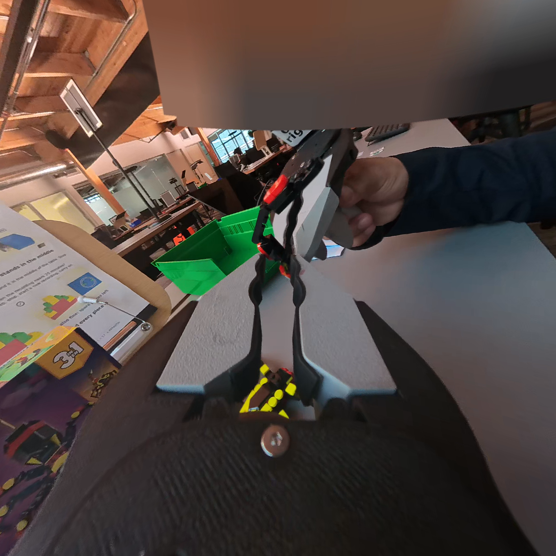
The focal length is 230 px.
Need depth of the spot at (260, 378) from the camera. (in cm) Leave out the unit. 23.9
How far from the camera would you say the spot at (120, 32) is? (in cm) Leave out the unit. 350.4
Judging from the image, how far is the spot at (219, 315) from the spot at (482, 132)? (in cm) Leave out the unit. 263.0
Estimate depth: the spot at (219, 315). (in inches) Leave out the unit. 3.5
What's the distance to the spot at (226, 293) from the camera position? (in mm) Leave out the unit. 98
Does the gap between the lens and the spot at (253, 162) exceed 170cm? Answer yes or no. yes
